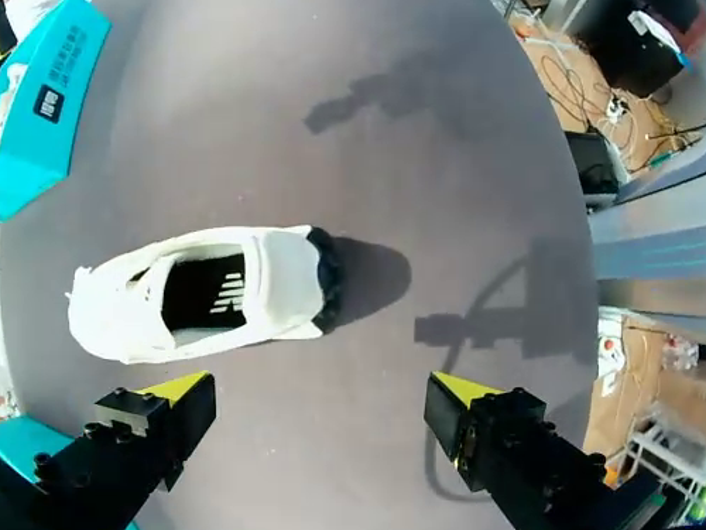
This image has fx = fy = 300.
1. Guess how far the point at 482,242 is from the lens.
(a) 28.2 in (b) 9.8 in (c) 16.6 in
(b) 9.8 in
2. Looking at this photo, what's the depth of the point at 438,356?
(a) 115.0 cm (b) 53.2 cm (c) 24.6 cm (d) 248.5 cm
(c) 24.6 cm
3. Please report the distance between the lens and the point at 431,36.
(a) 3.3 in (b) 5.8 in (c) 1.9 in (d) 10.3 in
(d) 10.3 in
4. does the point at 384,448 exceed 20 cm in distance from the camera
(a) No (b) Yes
(b) Yes
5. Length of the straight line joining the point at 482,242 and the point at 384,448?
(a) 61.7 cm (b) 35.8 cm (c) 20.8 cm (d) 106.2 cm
(c) 20.8 cm
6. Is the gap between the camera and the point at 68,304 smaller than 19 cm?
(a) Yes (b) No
(b) No
